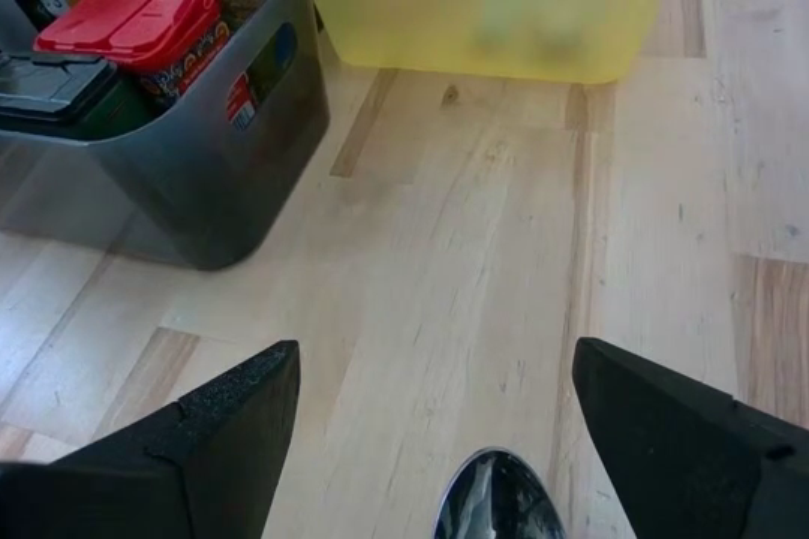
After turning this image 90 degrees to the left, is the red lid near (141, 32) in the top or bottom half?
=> bottom
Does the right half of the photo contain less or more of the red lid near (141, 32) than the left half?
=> less
